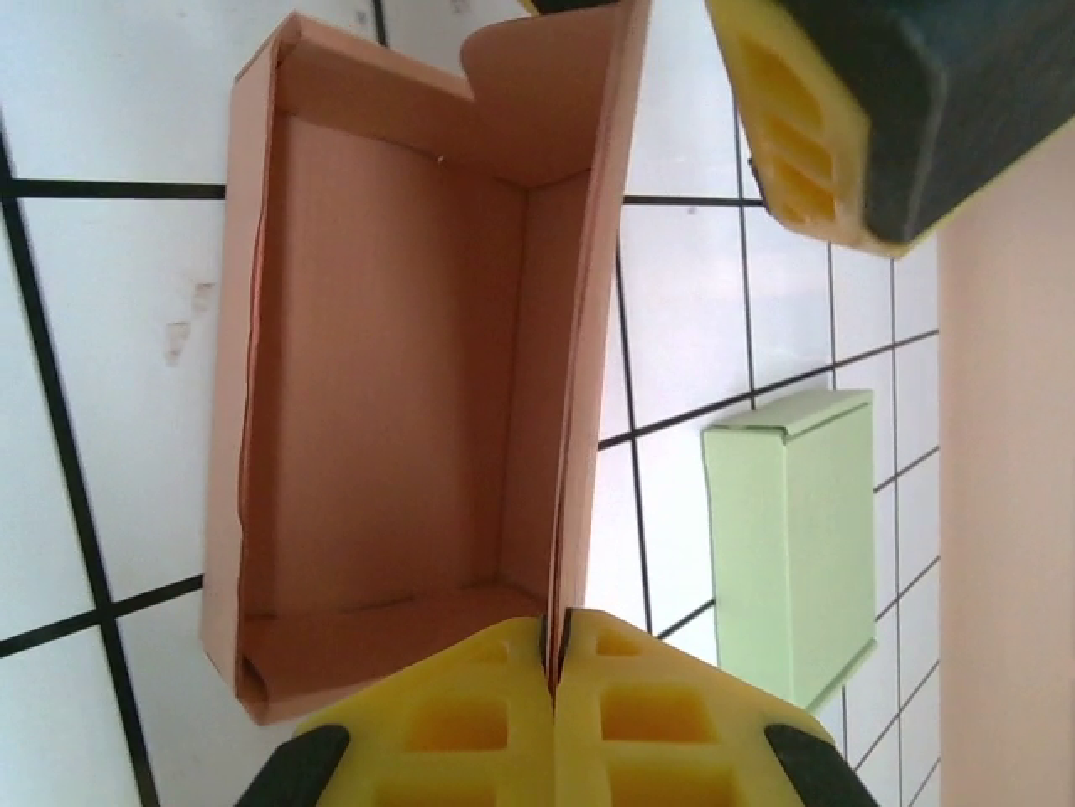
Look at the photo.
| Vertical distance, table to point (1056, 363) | 0.07 m |
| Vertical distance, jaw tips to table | 0.12 m |
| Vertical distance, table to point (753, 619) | 0.02 m |
